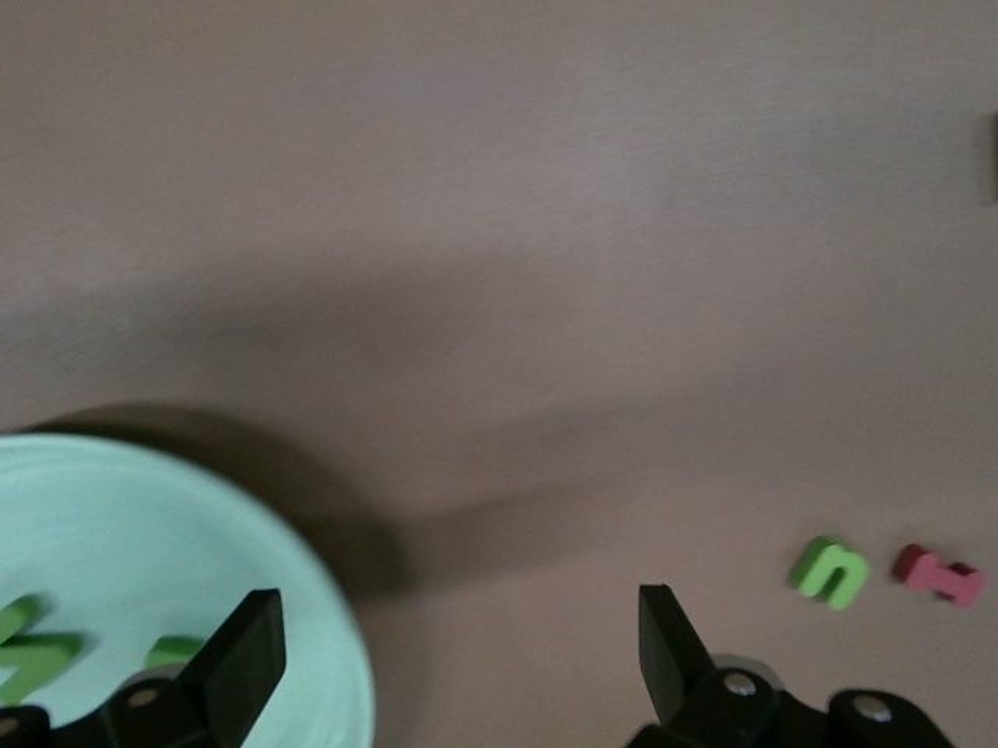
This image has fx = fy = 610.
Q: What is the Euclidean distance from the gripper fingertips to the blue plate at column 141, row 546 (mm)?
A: 128 mm
